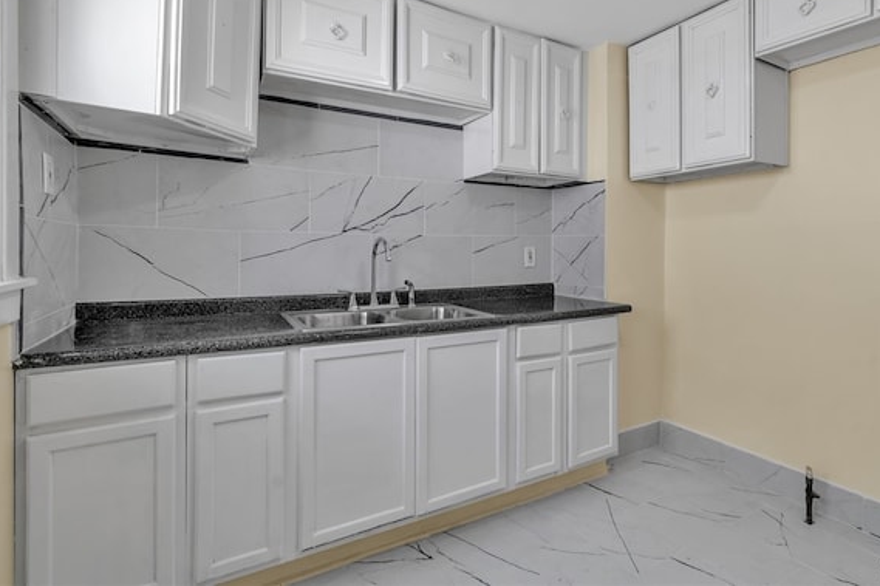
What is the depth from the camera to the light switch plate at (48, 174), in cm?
146.9
